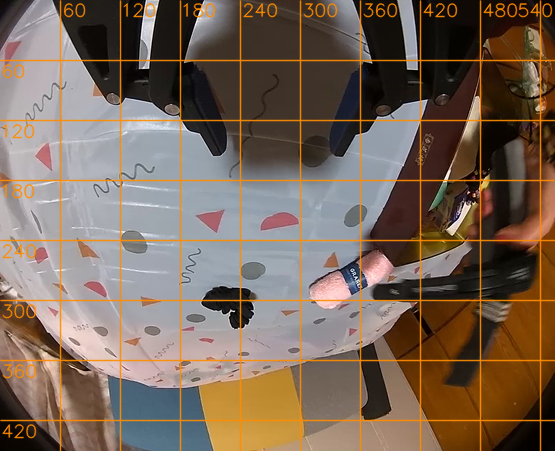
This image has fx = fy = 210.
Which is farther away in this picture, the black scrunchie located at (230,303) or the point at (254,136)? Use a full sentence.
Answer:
Between the point at (254,136) and the black scrunchie located at (230,303), the one that lies farther from the camera is the black scrunchie located at (230,303).
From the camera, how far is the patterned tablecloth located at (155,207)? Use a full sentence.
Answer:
From the lens, the patterned tablecloth located at (155,207) is about 0.168 meters away.
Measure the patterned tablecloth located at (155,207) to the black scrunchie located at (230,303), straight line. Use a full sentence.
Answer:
A string stretched from the patterned tablecloth located at (155,207) to the black scrunchie located at (230,303) would measure 0.156 meters.
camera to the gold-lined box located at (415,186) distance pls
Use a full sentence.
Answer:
In this image, the depth of the gold-lined box located at (415,186) is roughly 0.190 meters.
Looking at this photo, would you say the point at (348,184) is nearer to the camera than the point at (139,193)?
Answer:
No.
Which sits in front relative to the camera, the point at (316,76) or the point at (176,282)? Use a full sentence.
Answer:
Weighing the point at (316,76) against the point at (176,282) for camera distance, the nearer is the point at (316,76).
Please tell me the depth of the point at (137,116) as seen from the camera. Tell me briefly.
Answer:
The depth of the point at (137,116) is 0.122 meters.
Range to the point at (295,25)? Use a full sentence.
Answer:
The image puts the point at (295,25) at a depth of 0.110 meters.
